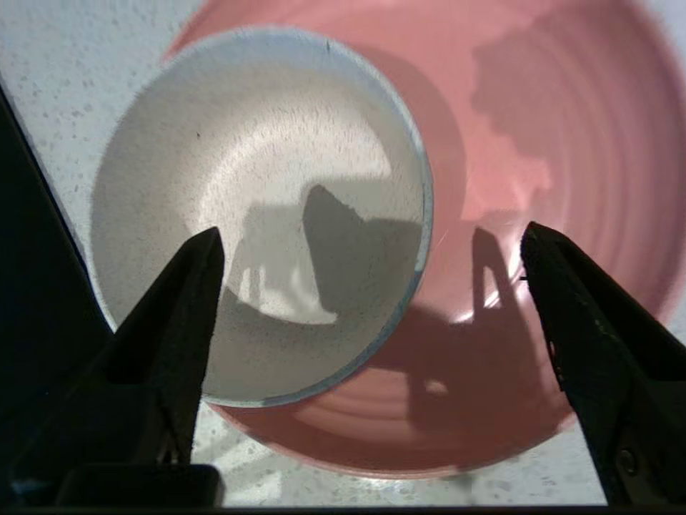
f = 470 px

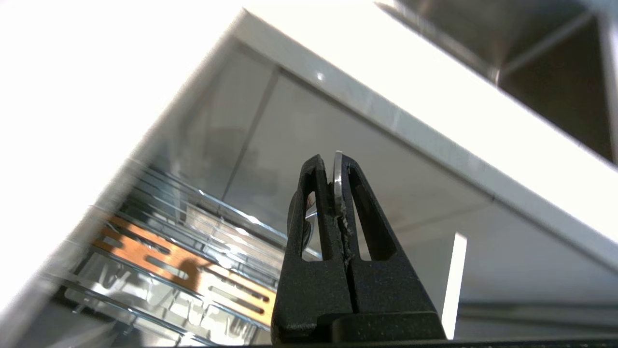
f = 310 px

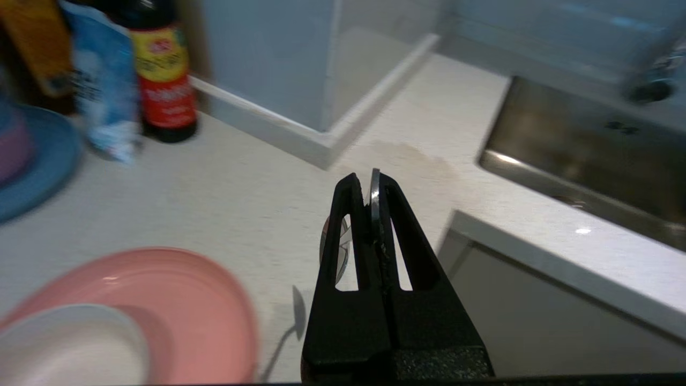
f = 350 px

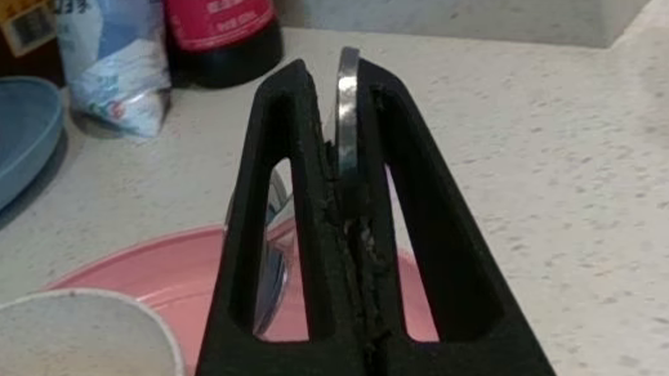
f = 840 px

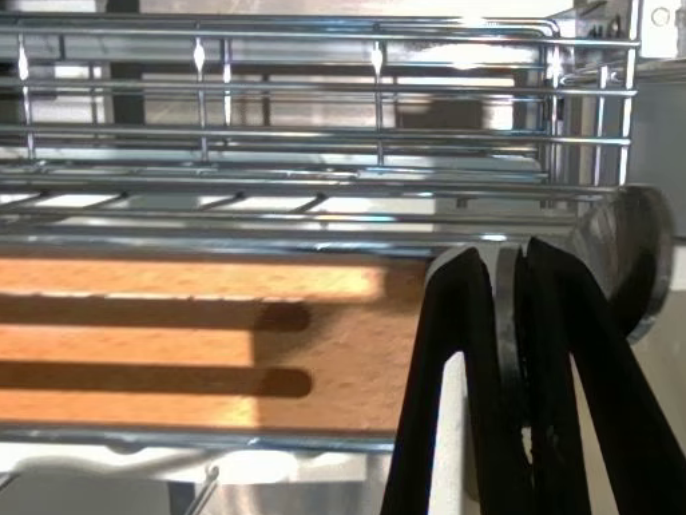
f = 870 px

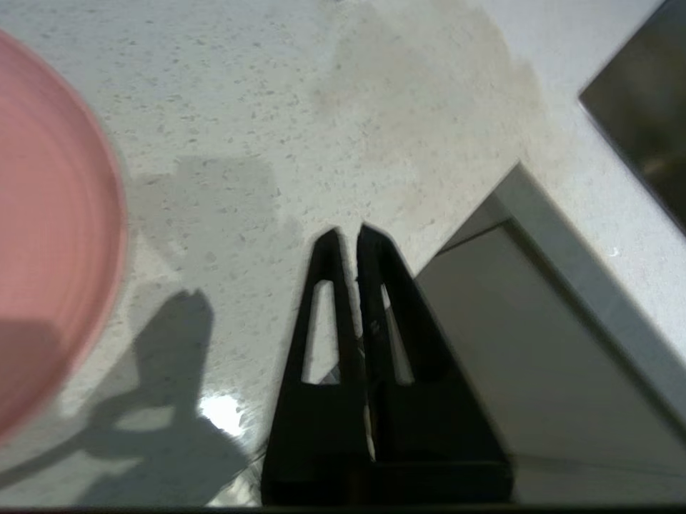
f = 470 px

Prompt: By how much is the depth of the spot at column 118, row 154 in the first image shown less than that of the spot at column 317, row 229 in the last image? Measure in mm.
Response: 113 mm

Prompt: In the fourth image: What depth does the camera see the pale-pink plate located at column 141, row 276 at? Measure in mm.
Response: 325 mm

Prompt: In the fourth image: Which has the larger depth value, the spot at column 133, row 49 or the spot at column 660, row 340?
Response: the spot at column 133, row 49

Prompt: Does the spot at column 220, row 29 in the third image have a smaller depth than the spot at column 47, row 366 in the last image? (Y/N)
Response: N

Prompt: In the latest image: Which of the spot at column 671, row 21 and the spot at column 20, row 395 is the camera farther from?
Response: the spot at column 671, row 21

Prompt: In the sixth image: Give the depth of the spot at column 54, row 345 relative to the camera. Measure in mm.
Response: 197 mm

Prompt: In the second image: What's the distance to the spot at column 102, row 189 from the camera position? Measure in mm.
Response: 207 mm

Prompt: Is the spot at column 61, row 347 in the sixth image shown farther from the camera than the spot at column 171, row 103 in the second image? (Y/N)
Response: N

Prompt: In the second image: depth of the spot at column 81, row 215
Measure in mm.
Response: 197 mm

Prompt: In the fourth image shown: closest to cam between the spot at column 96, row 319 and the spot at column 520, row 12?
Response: the spot at column 96, row 319

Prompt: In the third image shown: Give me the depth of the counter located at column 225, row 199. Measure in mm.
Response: 427 mm

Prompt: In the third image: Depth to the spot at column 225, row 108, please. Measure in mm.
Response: 515 mm

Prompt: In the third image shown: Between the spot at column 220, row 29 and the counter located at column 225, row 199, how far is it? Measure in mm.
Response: 224 mm

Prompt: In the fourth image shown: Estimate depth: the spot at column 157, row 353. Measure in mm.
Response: 241 mm

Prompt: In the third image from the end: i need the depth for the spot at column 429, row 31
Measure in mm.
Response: 497 mm

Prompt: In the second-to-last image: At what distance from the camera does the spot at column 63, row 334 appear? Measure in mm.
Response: 234 mm

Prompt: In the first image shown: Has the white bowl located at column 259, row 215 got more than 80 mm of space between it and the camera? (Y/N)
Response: Y

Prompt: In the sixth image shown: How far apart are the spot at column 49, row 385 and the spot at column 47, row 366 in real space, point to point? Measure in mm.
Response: 11 mm

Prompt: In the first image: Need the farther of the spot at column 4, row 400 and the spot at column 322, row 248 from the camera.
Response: the spot at column 4, row 400

